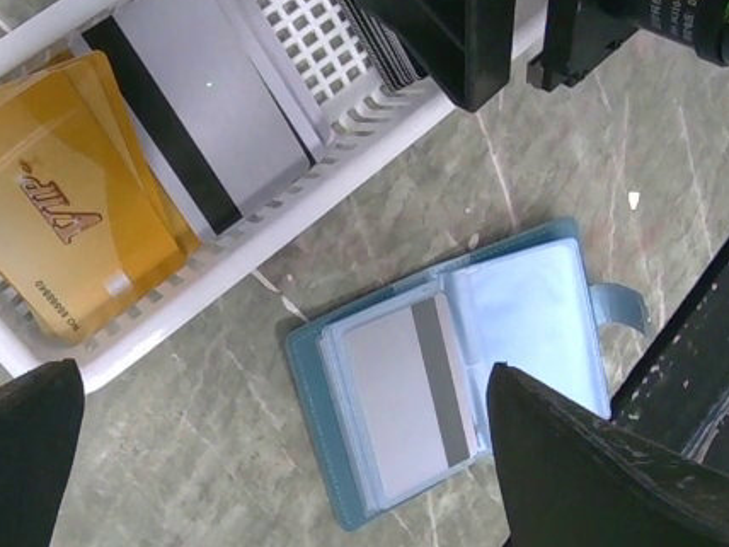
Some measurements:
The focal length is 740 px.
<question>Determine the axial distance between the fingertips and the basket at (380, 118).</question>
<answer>6.4 inches</answer>
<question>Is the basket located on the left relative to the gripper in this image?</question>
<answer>No</answer>
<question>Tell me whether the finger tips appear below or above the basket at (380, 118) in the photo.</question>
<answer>Below</answer>
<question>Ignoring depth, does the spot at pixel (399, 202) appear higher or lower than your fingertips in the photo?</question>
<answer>Higher</answer>
